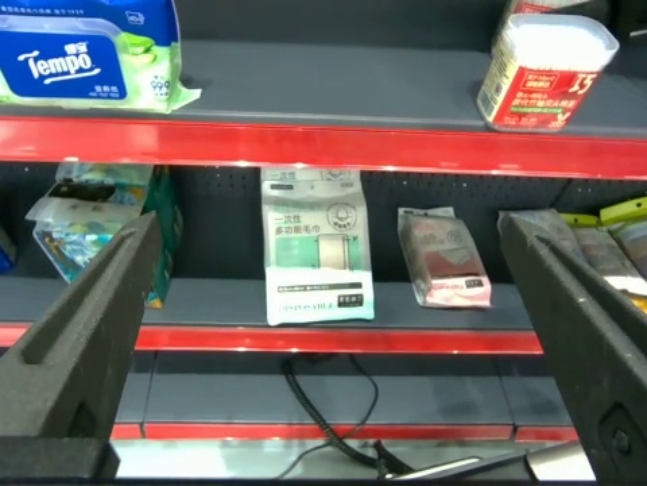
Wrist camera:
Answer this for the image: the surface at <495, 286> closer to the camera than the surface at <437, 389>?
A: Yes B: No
A: Yes
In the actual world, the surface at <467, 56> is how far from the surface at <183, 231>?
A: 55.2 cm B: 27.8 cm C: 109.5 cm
A: 55.2 cm
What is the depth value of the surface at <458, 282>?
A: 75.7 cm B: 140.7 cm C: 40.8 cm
A: 75.7 cm
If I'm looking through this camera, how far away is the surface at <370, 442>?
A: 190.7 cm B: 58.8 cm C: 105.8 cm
C: 105.8 cm
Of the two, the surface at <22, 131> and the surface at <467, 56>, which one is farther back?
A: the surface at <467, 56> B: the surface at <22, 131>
A: the surface at <467, 56>
